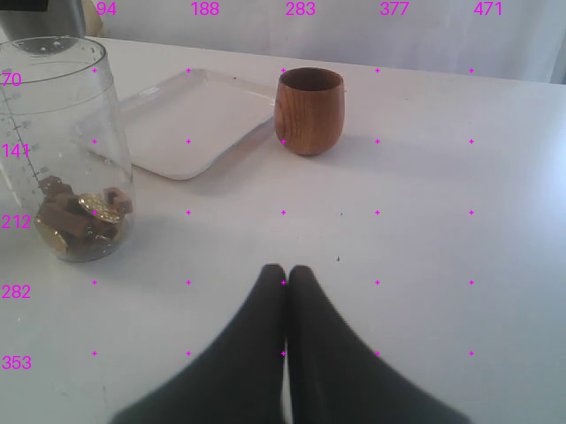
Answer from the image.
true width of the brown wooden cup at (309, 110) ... 7.3 cm
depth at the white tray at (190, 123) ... 52.3 cm
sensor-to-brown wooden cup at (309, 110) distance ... 43.4 cm
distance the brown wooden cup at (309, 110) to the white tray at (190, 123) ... 16.3 cm
